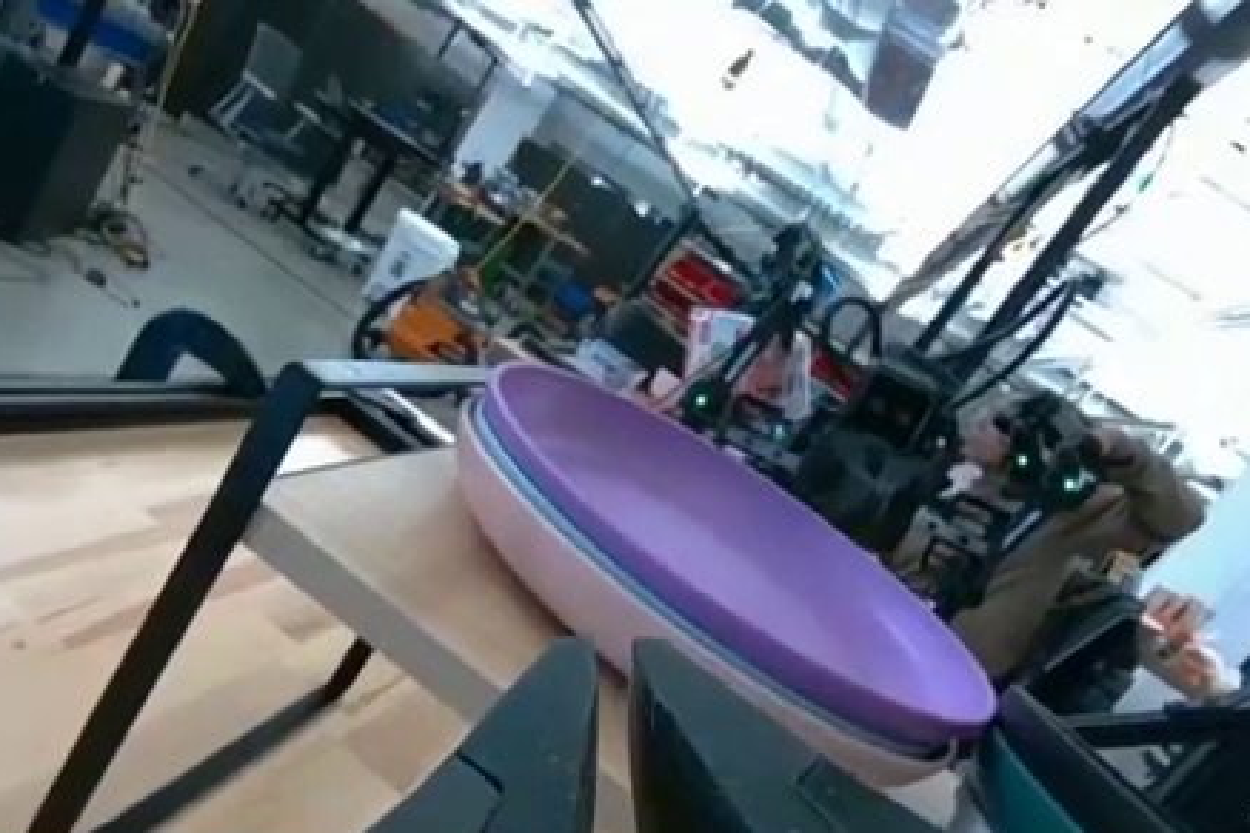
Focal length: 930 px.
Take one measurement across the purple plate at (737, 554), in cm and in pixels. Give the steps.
Actual size ≈ 17.7 cm
Edges: (491, 381), (979, 729)
Apparent size = √((979 - 491)² + (729 - 381)²) = 599 px
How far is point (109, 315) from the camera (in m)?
3.368
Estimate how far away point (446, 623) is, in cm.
22.5
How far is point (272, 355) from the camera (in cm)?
381.7
